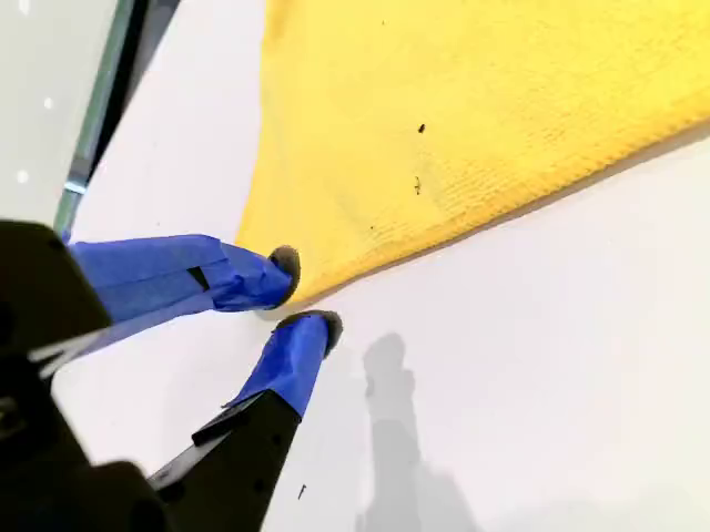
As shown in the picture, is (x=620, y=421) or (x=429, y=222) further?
(x=429, y=222)

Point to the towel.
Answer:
(444, 123)

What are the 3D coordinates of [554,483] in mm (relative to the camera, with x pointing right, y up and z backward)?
(49, -55, -127)

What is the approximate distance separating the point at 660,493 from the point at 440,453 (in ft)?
0.202

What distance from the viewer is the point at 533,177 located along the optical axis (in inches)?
5.96

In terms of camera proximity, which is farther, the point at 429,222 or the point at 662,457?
the point at 429,222

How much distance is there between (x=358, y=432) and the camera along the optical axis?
179mm

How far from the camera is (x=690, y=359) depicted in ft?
0.370

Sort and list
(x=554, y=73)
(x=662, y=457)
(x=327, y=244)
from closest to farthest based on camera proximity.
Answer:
(x=662, y=457) < (x=554, y=73) < (x=327, y=244)

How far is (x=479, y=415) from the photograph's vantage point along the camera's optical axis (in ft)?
0.491

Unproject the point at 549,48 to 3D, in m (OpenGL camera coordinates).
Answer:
(0.060, 0.068, -0.159)

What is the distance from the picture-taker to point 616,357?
0.125 meters

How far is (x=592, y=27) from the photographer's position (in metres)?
0.149

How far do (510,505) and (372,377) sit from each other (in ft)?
0.213

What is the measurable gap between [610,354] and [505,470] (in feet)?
0.141

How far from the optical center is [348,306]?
20.5cm

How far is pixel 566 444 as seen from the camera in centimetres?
12.8

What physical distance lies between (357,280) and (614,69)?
0.115 meters
